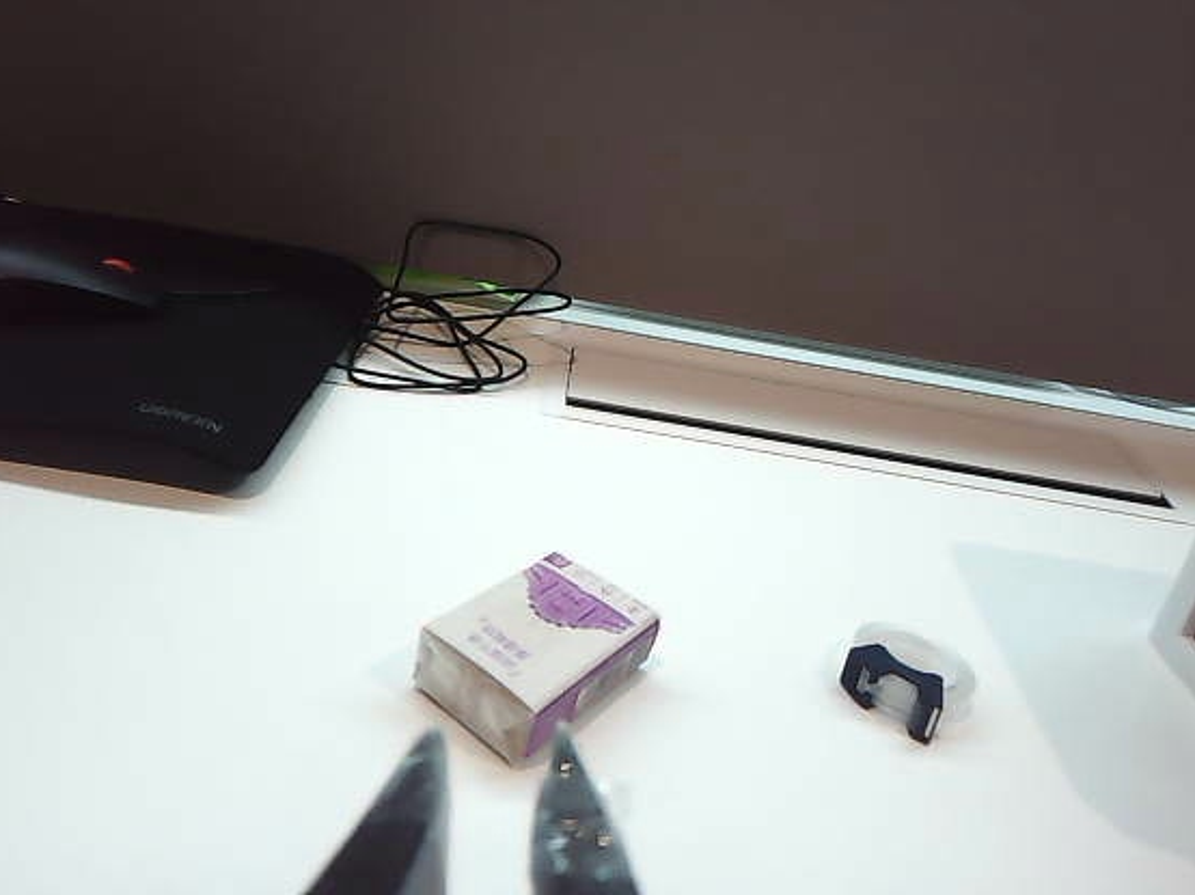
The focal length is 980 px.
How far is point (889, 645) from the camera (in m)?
0.400
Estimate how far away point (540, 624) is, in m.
0.353
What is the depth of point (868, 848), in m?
0.322
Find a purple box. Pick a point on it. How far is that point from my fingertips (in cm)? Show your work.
Where the fingertips would meet: pixel (500, 773), depth ≈ 9.5 cm
Purple box: pixel (538, 652), depth ≈ 33.9 cm
Forward = object depth - fingertip depth = 33.9 - 9.5 = 24.4 cm
Right of the fingertips ≈ -1.1 cm
Down from the fingertips ≈ 5.6 cm
Distance = √(forward² + right² + down²) = √(24.4² + (-1.1)² + 5.6²) = 25.1 cm
